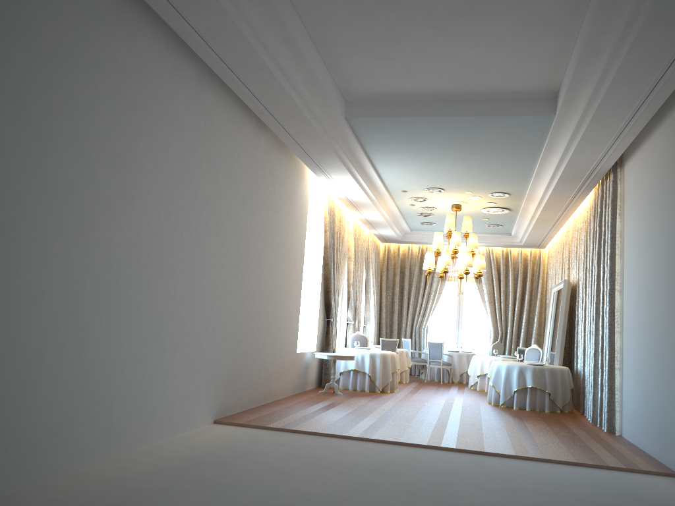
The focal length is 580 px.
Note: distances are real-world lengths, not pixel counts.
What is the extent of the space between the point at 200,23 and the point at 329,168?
16.2 ft

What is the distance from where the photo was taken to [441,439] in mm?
7324

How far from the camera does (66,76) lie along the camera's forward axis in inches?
180

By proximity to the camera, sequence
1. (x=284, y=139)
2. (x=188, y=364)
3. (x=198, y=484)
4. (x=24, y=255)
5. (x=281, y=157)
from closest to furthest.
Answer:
1. (x=24, y=255)
2. (x=198, y=484)
3. (x=188, y=364)
4. (x=284, y=139)
5. (x=281, y=157)

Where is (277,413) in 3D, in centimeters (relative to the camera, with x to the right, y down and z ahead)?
(-87, 232, 844)

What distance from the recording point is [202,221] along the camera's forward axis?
273 inches

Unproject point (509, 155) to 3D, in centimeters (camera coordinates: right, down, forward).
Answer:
(285, -162, 968)

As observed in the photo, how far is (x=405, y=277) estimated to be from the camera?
1839 centimetres

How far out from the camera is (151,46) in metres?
5.73

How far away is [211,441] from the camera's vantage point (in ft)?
21.0

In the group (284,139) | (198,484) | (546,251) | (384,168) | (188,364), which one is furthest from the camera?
(546,251)

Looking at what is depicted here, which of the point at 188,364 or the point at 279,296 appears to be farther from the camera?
the point at 279,296

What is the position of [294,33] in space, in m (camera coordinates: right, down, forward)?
(-0.45, -2.30, 6.12)

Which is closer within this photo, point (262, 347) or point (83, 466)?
point (83, 466)

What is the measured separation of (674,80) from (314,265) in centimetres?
787

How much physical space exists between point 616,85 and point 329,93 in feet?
11.1

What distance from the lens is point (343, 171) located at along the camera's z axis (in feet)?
34.3

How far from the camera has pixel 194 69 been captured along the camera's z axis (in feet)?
21.7

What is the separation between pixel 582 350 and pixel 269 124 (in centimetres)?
734

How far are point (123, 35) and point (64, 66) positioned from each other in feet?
2.98

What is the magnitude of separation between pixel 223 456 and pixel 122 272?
2.04 m

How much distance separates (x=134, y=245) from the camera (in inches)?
220
